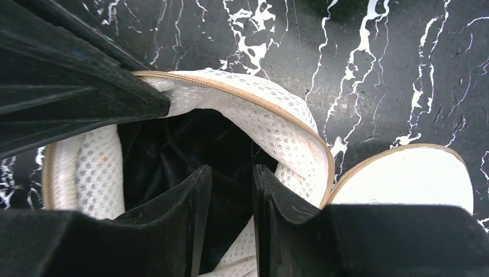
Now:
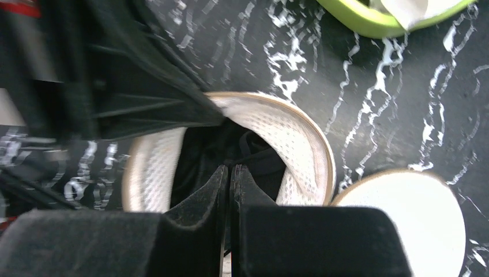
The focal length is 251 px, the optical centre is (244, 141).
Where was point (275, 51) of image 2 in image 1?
[236, 5]
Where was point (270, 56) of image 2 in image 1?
[230, 13]
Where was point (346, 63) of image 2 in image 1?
[324, 19]
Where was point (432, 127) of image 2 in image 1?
[421, 92]
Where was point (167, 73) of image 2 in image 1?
[39, 41]
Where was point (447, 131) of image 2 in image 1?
[437, 96]
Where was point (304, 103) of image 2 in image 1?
[276, 71]
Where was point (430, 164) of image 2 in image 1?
[418, 134]
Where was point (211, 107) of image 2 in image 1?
[145, 91]
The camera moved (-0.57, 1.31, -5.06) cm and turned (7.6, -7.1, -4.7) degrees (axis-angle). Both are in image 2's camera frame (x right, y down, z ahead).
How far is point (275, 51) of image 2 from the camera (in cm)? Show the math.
Match in image 1: (236, 5)
Lens distortion: small
Without the rotation = (236, 5) rotated by (-7.6, 7.1, 4.7) degrees = (276, 46)
Shift in y = 46 - 51 = -5 px, too small to triangulate
Depth ≈ 29.8 cm
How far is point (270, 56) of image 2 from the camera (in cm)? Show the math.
Match in image 1: (230, 13)
Lens distortion: small
Without the rotation = (230, 13) rotated by (-7.6, 7.1, 4.7) degrees = (270, 53)
Shift in y = 53 - 56 = -3 px, too small to triangulate
Depth ≈ 30.0 cm
